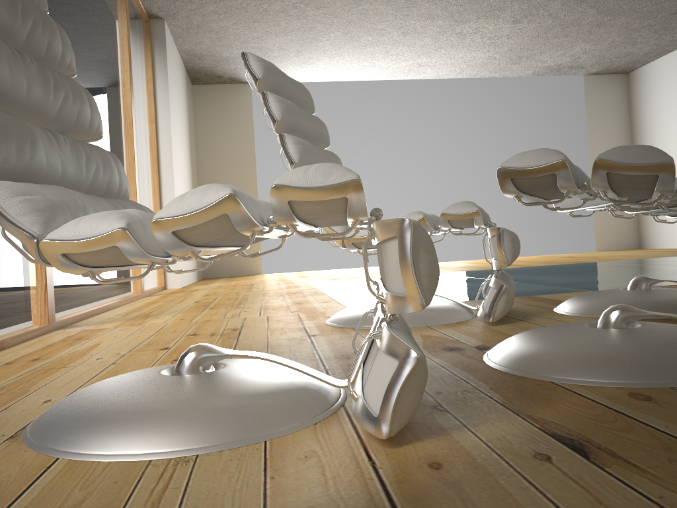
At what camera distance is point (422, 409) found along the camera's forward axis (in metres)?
0.94

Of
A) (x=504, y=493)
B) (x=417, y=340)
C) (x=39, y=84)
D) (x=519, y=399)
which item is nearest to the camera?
(x=504, y=493)

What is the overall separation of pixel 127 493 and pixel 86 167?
2.14 feet

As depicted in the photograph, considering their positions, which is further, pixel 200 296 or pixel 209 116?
pixel 209 116

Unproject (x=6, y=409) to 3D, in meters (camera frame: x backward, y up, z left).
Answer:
(-1.12, -0.33, 0.63)

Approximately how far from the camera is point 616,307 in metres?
1.23

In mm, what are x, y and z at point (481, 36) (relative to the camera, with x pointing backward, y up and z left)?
(-6319, 2152, -1543)

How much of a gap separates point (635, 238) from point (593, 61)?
2.51 meters

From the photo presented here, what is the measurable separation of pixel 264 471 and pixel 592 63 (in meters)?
8.05

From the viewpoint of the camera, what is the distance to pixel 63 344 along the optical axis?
1996 mm

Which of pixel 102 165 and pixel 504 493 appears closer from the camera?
pixel 504 493

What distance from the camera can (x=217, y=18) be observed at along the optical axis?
5401 millimetres

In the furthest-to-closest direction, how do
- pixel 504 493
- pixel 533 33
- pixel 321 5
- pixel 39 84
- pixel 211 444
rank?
pixel 533 33 → pixel 321 5 → pixel 39 84 → pixel 211 444 → pixel 504 493

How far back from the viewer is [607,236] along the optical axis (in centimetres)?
808

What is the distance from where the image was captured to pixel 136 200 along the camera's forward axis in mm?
4273

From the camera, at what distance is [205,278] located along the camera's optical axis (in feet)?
23.6

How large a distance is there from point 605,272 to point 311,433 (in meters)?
3.51

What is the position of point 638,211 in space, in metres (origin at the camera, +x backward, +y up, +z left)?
(-2.13, 0.09, -1.09)

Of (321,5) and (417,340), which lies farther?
(321,5)

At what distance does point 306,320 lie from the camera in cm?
224

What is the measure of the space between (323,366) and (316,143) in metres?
1.26

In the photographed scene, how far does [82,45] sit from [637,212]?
2.86m

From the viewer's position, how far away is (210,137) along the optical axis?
7.43m
